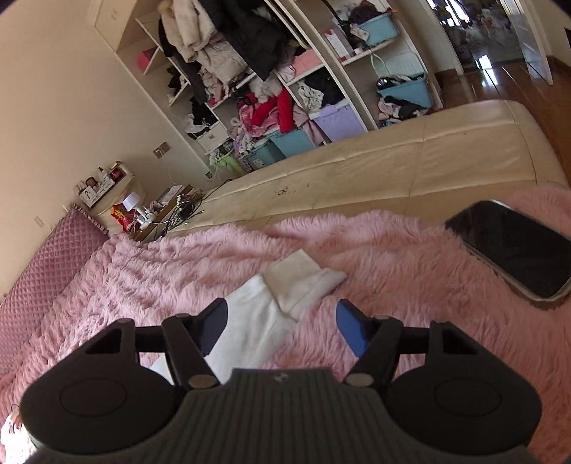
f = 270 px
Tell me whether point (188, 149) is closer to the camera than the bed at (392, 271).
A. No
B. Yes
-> A
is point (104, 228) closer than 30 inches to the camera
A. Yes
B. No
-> B
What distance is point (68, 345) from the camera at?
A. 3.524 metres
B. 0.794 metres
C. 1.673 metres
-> B
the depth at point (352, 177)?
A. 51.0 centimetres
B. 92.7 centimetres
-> A
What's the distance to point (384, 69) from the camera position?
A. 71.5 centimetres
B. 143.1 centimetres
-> B
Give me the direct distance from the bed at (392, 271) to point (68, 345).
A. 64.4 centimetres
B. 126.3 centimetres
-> B
